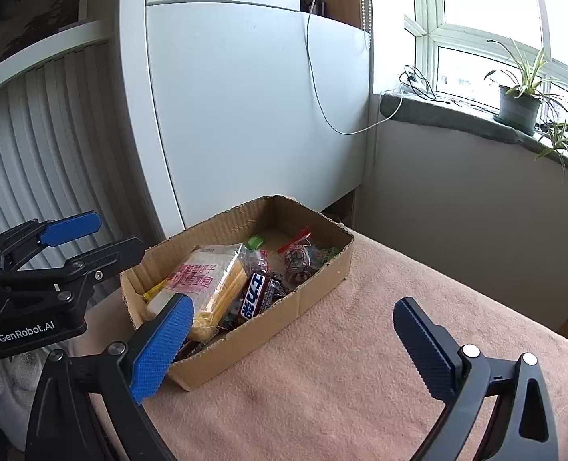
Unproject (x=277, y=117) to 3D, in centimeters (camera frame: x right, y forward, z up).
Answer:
(-1.3, 43.1, 21.2)

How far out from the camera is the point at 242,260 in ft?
0.82

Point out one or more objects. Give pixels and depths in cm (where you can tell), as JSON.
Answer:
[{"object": "cable", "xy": [318, 99]}, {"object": "shallow cardboard box", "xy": [309, 295], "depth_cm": 24.4}, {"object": "red-trimmed clear bag", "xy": [298, 256]}, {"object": "dark chocolate bar", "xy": [256, 296], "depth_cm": 24.6}, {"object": "pink cloth", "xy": [349, 394], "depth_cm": 18.5}]

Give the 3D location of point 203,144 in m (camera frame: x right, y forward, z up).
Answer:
(-0.123, 0.344, 0.130)

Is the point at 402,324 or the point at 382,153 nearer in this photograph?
the point at 402,324

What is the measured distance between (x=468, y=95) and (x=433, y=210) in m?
0.89

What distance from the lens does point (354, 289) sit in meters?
0.29

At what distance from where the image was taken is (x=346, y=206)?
861 millimetres

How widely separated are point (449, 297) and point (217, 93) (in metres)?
0.43

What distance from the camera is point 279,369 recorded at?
0.21m

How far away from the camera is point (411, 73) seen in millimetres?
765

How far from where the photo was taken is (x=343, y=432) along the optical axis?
0.15m

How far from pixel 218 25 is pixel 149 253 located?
334 mm

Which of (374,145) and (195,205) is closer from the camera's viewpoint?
(195,205)

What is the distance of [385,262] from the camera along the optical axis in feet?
1.05

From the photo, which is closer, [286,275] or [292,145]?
[286,275]

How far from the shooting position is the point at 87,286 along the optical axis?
0.09 meters

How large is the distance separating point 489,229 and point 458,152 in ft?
0.79
